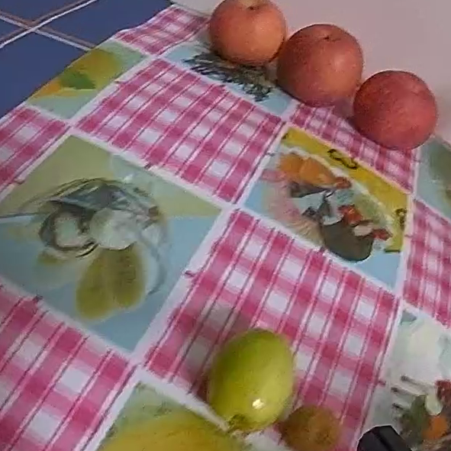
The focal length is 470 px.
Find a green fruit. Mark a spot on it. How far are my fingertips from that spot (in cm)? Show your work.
Where the fingertips would meet: at (156, 410), depth ≈ 13.1 cm
Green fruit: at (249, 386), depth ≈ 19.1 cm
Ahead = object depth − fingertip depth = 19.1 − 13.1 = 6.0 cm
Right of the fingertips ≈ 3.9 cm
Down from the fingertips ≈ 0.6 cm
Distance = √(ahead² + right² + down²) = √(6.0² + 3.9² + 0.6²) = 7.2 cm
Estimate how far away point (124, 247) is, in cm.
25.5
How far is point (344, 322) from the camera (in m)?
0.255
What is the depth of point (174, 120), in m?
0.316
